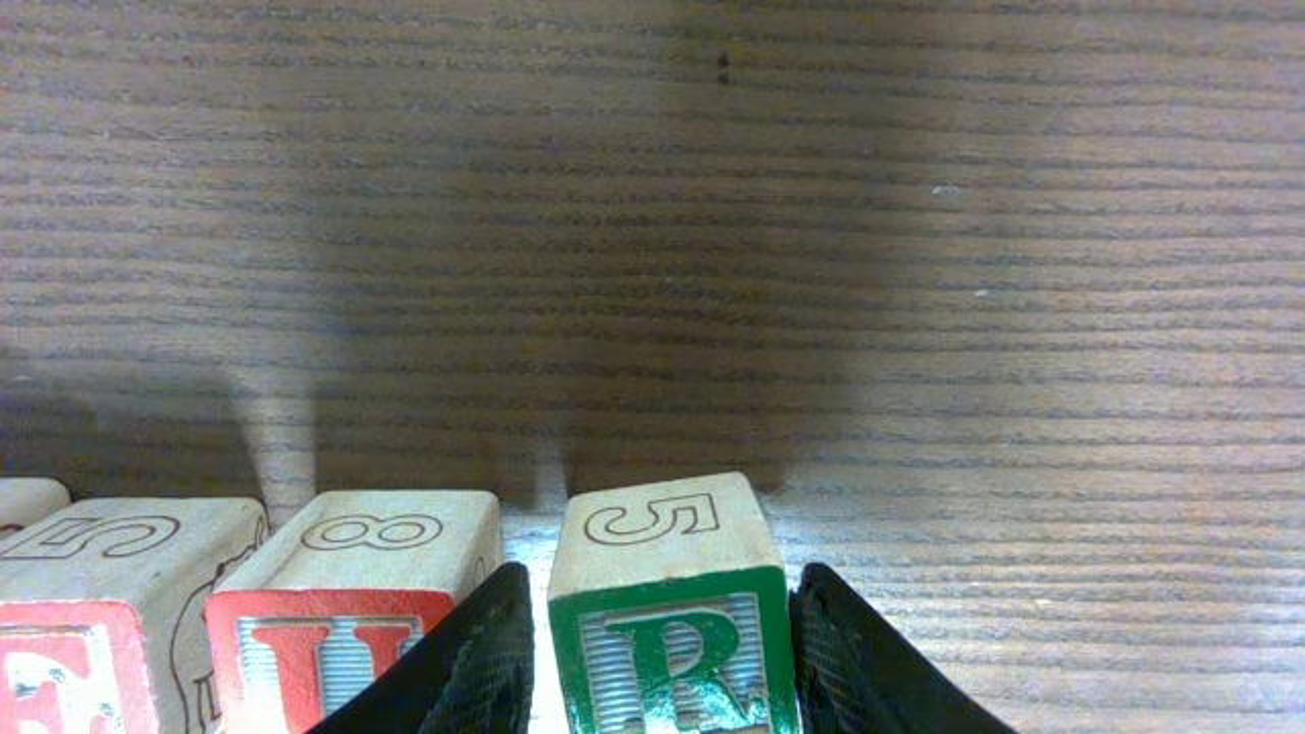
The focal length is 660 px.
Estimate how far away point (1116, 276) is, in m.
0.106
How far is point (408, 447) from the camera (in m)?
0.107
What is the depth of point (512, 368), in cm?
10.5
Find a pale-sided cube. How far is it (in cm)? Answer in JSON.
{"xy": [667, 590], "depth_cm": 8.3}
